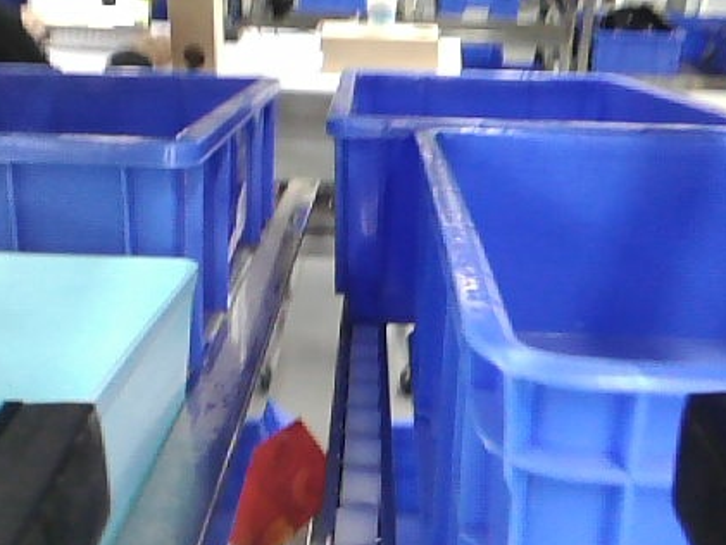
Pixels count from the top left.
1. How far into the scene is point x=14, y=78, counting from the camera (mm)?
The depth is 897 mm.
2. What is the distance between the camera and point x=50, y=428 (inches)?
The camera is 4.4 in from point x=50, y=428.
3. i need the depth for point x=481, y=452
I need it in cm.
Point x=481, y=452 sits about 27.7 cm away.
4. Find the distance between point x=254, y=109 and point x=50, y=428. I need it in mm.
Somewhere around 567 mm.
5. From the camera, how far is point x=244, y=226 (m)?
0.797 m, roughly.
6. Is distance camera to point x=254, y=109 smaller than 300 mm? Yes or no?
No
